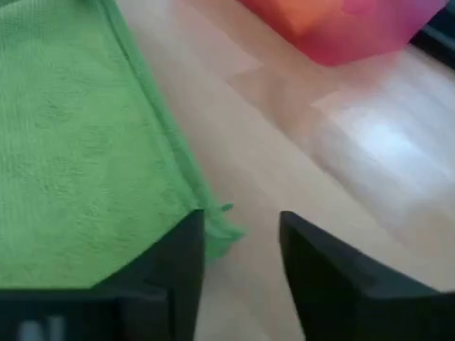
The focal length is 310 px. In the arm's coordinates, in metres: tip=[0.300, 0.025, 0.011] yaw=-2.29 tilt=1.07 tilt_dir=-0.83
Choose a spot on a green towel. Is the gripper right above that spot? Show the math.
Green towel: at (60, 180)
Where the gripper would land: (233, 254)
Offset right in the picture ~ -0.076 m
Offset up in the picture ~ 0.023 m
Picture right, in the arm's axes = (cos(yaw), sin(yaw)) = (cos(-2.29), sin(-2.29)) = (-0.659, -0.752)
Picture up, in the arm's axes = (-sin(yaw), cos(yaw)) = (0.752, -0.659)
Move = offset right * picture right + offset up * picture up = -0.076 * (-0.659, -0.752) + 0.023 * (0.752, -0.659) = (0.067, 0.042) m
New position = tip + move = (0.300, 0.025) + (0.067, 0.042) = (0.367, 0.067) m
Length of the move = sqrt(0.067**2 + 0.042**2) = 0.079 m
Lined up (within 0.02 m)? 0.079 >= 0.02, so no
